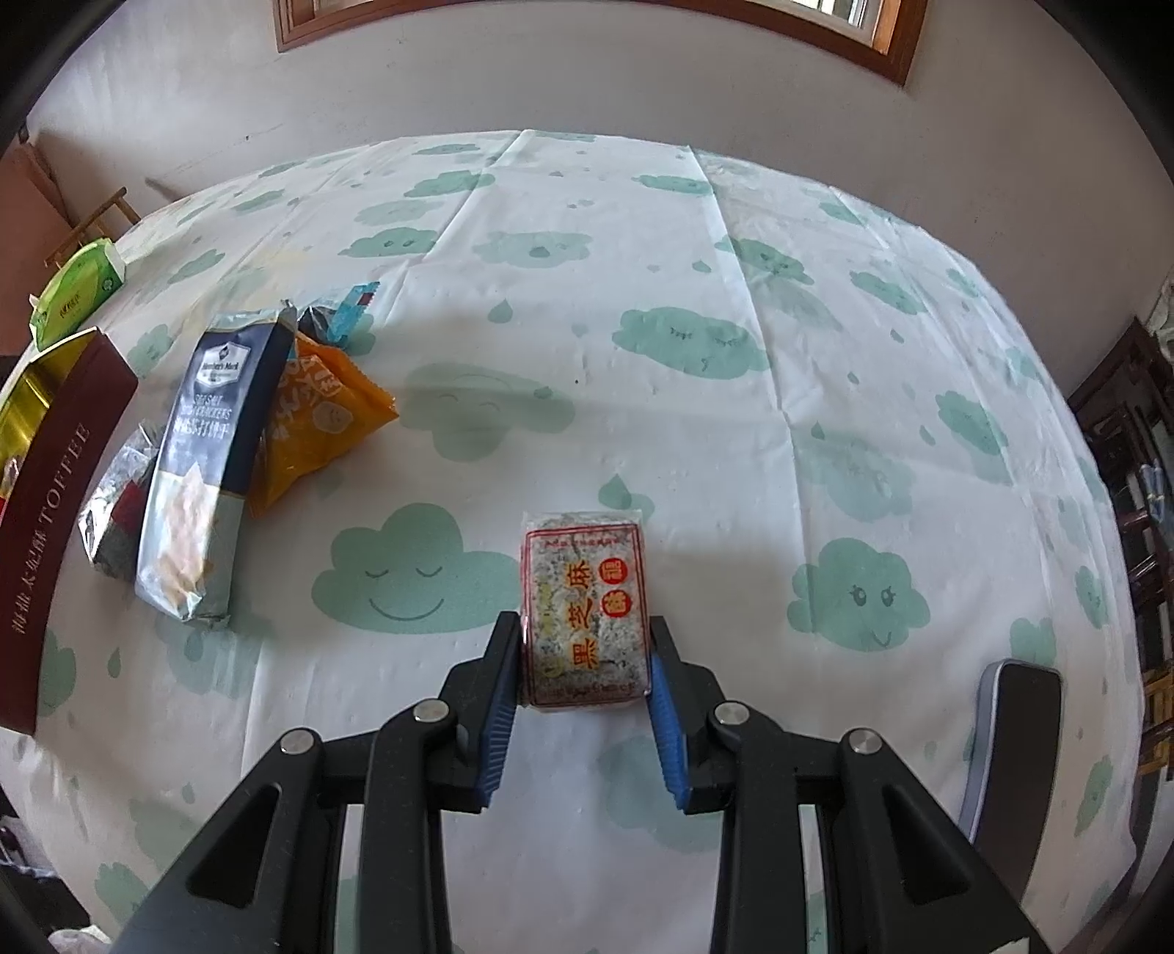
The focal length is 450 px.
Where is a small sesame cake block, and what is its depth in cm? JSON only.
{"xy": [585, 610], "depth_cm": 10.8}
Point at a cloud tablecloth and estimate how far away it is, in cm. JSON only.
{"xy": [661, 309], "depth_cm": 20.0}
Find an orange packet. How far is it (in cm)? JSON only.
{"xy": [316, 434], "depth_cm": 13.9}
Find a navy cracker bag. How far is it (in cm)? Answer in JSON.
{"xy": [206, 463], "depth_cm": 11.1}
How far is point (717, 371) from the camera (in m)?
0.181
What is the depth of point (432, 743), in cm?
7.1
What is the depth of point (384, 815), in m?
0.051
